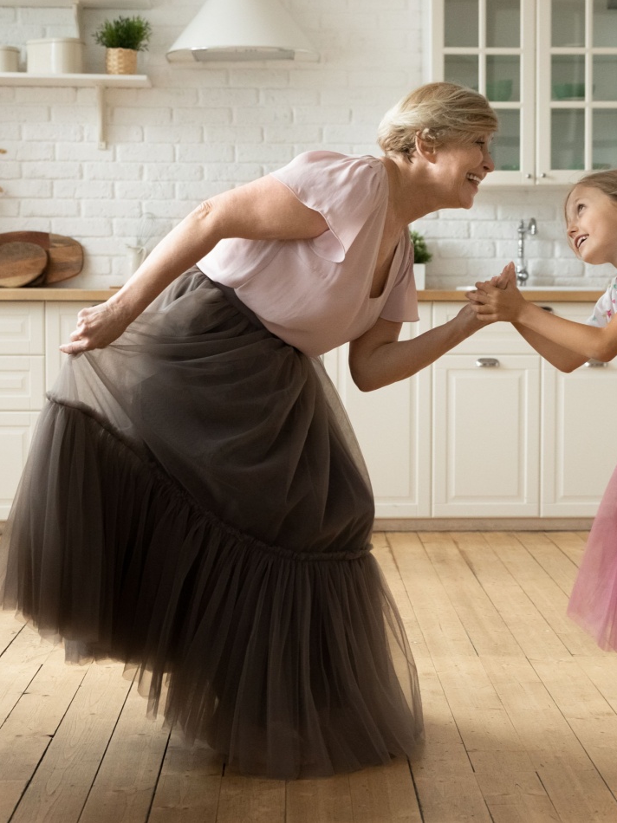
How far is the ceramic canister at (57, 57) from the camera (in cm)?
486.3
